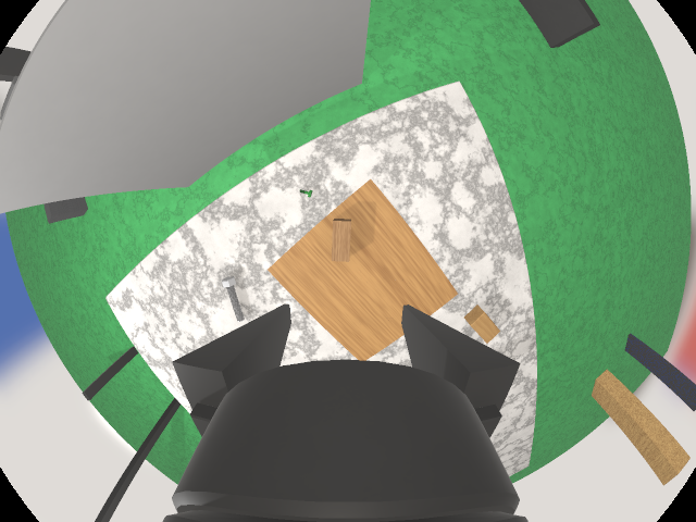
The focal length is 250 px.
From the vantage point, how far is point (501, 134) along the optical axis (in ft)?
3.31

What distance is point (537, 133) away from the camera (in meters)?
0.99

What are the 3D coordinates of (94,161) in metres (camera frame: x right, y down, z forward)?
(-0.688, -0.270, 0.391)

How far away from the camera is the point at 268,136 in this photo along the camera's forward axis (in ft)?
3.42

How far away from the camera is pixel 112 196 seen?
3.618 ft

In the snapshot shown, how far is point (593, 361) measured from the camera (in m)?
1.45

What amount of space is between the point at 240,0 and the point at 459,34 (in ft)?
4.01

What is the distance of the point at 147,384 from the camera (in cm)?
154.5

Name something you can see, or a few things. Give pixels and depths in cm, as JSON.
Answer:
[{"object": "bolt", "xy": [234, 297], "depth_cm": 43.8}, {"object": "block", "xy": [340, 239], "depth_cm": 38.9}]

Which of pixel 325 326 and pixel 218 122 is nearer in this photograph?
pixel 325 326

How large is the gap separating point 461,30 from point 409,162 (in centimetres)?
126.8

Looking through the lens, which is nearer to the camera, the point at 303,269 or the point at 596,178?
the point at 303,269

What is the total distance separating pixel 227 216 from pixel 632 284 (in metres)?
2.98

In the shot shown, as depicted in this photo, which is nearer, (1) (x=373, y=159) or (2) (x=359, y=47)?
(1) (x=373, y=159)

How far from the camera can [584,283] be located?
1.23 meters

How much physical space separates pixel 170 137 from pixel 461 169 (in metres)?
0.82

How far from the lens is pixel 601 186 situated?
3.396 feet

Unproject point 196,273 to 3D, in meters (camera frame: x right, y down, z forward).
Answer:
(-0.306, 0.025, 0.443)
